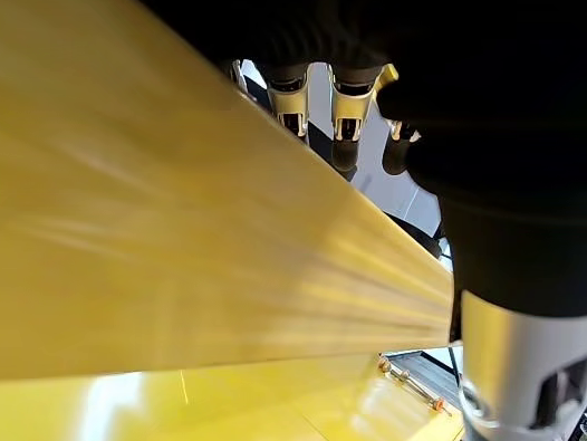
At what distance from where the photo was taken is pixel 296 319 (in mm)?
105

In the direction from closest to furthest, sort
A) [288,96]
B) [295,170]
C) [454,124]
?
[454,124]
[295,170]
[288,96]

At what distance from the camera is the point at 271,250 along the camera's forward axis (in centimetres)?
9.4

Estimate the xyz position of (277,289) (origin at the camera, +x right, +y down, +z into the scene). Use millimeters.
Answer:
(-5, 20, 98)

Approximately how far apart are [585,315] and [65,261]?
0.299 feet

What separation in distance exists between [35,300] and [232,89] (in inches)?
2.16

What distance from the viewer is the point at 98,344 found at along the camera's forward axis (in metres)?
0.070

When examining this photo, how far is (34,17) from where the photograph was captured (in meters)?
0.058

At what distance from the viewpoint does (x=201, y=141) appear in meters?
0.077

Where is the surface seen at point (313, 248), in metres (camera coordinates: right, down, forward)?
(0.006, 0.008, 0.103)

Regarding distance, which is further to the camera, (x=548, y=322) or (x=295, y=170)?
(x=295, y=170)

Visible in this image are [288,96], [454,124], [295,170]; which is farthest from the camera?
[288,96]

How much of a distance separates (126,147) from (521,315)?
0.079 meters

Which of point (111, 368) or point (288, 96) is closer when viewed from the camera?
point (111, 368)

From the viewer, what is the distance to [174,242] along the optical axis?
0.252 feet

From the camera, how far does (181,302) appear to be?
0.080 m

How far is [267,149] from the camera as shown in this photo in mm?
86

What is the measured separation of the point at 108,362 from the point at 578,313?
0.089 meters

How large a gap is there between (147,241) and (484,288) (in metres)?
0.067

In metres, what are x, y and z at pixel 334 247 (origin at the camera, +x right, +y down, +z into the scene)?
(0.013, 0.009, 0.109)

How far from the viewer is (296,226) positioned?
97 mm

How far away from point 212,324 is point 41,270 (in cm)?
3.8

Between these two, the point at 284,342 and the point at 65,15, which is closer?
the point at 65,15
